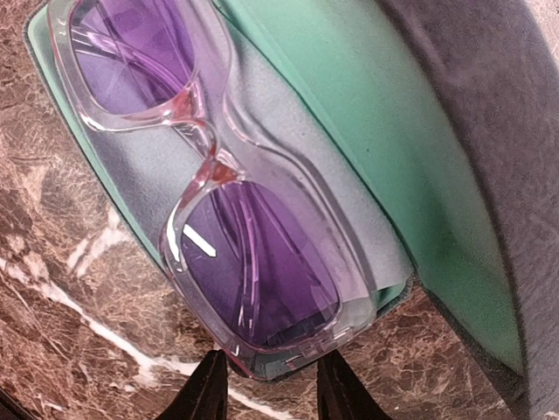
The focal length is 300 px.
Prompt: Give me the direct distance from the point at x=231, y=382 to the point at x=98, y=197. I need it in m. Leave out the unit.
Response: 0.091

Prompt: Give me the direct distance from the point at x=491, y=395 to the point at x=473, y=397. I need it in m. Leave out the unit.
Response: 0.020

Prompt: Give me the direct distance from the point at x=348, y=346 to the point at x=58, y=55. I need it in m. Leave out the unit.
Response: 0.153

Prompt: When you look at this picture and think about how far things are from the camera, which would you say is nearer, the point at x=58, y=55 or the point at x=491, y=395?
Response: point at x=58, y=55

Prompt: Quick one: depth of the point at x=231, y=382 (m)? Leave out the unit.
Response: 0.111

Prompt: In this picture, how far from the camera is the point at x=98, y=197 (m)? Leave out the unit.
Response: 0.095

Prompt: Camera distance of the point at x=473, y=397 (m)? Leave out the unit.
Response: 0.132

